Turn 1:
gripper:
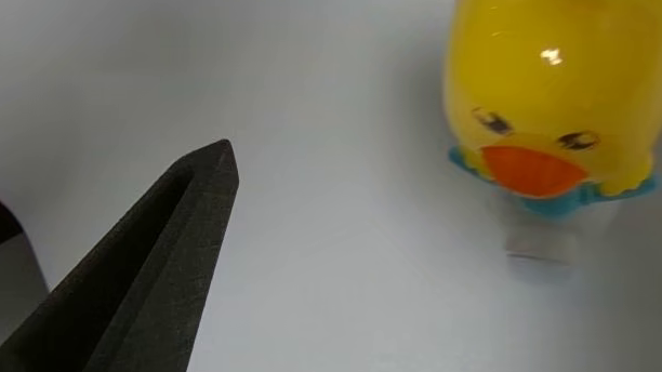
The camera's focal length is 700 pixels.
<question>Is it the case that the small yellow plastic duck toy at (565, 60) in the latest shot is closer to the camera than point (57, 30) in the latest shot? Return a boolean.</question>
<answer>true</answer>
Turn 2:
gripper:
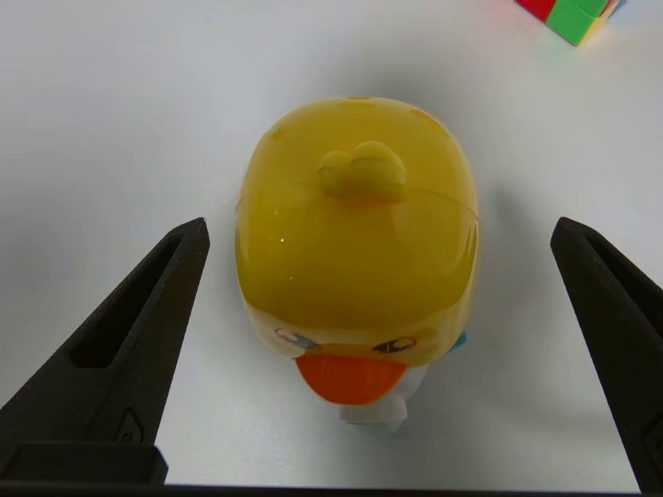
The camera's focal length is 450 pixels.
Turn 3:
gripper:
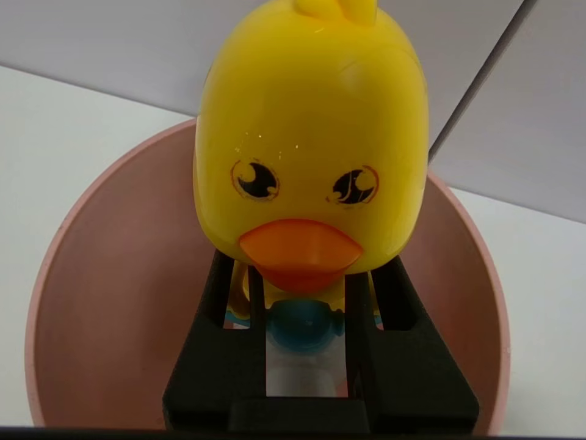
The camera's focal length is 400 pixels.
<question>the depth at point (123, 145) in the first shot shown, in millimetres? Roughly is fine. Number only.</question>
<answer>280</answer>
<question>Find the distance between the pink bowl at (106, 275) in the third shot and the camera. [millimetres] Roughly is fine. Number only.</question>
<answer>161</answer>
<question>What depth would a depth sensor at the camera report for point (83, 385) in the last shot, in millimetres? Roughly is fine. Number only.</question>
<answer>136</answer>
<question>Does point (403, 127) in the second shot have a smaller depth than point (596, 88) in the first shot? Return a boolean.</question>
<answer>true</answer>
